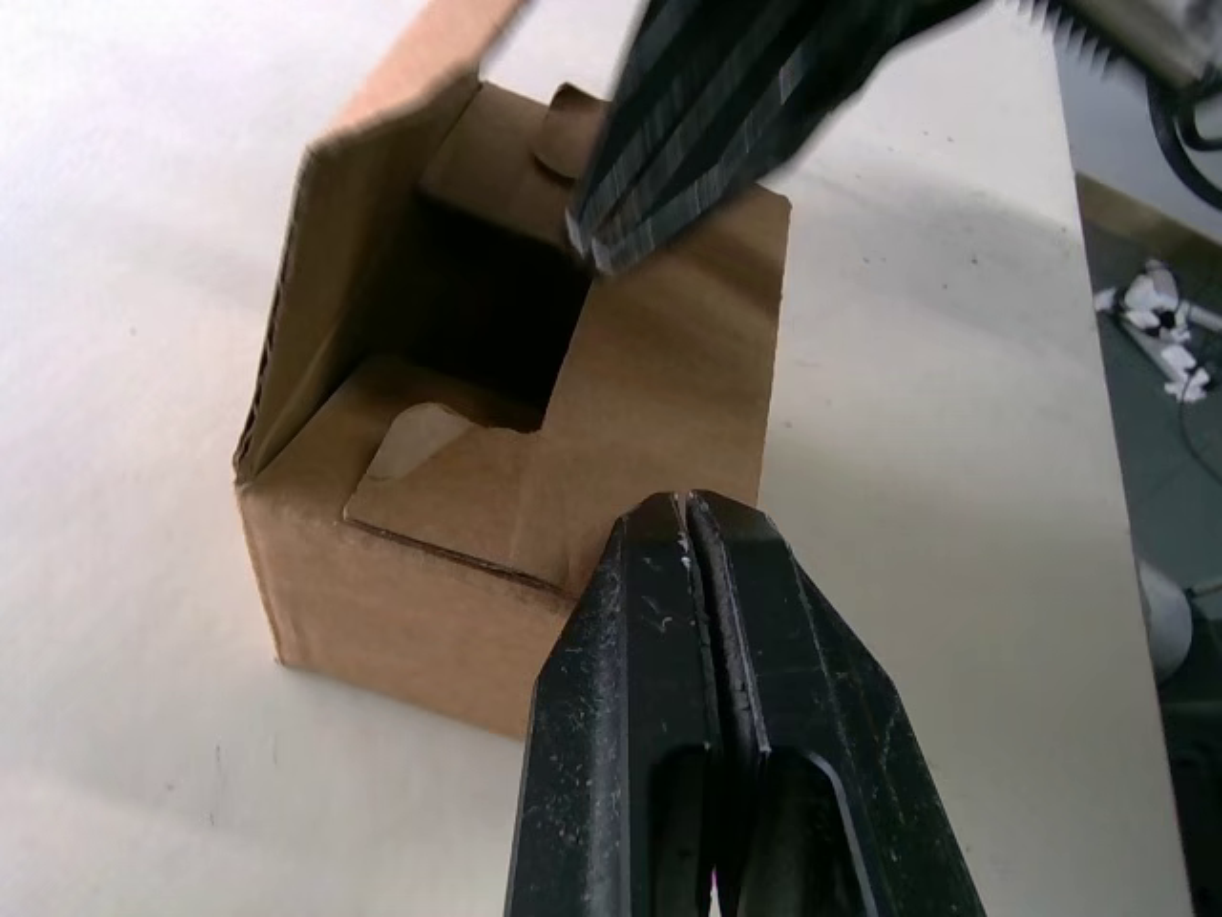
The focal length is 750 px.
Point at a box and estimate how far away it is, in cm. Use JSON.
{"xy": [468, 400], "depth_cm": 10.4}
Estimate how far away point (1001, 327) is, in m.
0.26
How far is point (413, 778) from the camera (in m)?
0.14
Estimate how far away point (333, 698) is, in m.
0.14
